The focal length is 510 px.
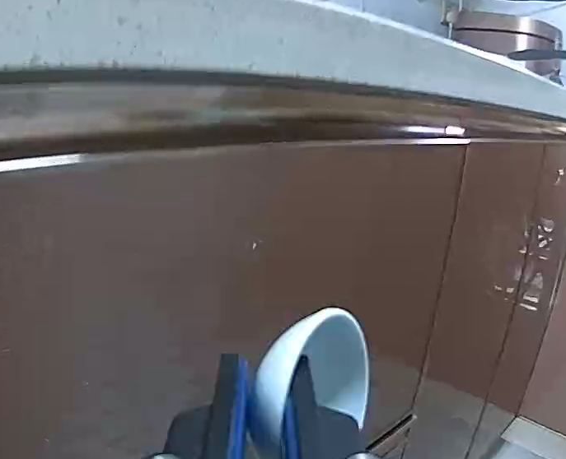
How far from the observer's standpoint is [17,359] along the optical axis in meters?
0.19

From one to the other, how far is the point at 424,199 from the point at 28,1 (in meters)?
0.33

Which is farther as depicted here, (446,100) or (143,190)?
(446,100)

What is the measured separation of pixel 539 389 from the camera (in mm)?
996

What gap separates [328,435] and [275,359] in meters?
0.03

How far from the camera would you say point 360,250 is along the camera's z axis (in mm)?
358

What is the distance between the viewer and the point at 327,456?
8.5 cm

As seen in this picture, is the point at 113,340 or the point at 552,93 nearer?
the point at 113,340

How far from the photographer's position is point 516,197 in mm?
588

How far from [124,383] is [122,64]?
0.15 meters

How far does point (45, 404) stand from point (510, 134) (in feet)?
1.70

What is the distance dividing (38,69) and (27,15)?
0.02 metres

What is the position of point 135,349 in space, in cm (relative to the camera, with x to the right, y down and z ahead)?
(-7.3, 6.0, 23.9)

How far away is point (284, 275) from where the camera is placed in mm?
306

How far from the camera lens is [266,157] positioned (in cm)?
26.9

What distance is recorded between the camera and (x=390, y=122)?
1.125 ft

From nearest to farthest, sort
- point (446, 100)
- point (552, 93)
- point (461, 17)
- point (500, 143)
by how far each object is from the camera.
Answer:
point (446, 100) < point (500, 143) < point (552, 93) < point (461, 17)

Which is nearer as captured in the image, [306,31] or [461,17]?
[306,31]

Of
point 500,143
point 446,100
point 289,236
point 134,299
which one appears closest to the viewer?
point 134,299

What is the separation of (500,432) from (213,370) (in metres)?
0.93

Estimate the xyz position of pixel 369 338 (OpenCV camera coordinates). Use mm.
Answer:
(71, 89, 403)

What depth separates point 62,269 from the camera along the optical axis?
0.659 ft

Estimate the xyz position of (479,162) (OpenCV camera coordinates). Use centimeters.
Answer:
(19.6, -6.7, 47.4)
